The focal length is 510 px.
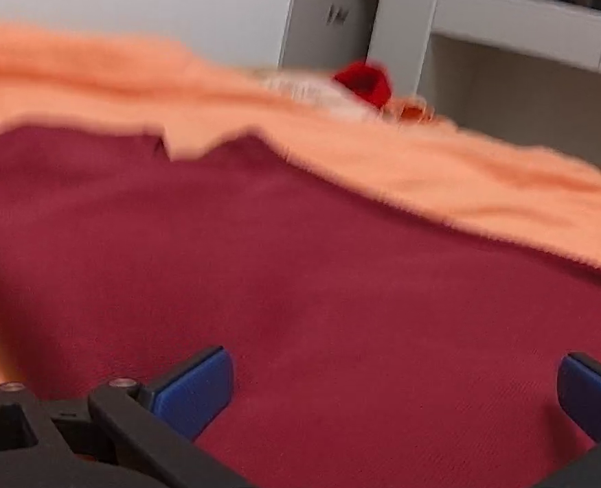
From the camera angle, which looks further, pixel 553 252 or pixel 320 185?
pixel 320 185

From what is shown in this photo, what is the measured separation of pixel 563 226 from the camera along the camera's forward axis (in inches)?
16.25

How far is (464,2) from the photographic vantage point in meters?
1.832

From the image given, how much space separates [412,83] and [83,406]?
2.165m

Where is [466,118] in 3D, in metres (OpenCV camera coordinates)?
(0.828, -0.644, 2.428)

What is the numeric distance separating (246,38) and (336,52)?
0.549 m

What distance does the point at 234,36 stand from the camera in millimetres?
2061

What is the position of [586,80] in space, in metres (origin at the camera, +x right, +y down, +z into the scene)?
(1.305, -0.772, 2.000)

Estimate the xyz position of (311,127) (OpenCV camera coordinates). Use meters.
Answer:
(0.011, -0.142, 0.610)

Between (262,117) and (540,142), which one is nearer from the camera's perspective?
(262,117)

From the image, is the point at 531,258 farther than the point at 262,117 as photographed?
No

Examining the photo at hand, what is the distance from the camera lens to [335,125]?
622 mm

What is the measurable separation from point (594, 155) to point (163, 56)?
6.716ft

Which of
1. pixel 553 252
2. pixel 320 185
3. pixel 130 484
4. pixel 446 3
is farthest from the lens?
pixel 446 3

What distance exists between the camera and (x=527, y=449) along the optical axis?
0.128 meters

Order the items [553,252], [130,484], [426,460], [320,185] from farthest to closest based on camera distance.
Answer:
1. [320,185]
2. [553,252]
3. [426,460]
4. [130,484]

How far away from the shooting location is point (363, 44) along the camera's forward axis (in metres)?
2.521

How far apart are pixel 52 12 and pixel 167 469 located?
73.85 inches

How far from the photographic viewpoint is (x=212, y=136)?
0.544m

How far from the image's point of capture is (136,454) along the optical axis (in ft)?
0.243

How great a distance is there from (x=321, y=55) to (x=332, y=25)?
0.161m

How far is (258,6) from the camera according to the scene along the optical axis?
6.766 feet

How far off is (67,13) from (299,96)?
3.589 ft
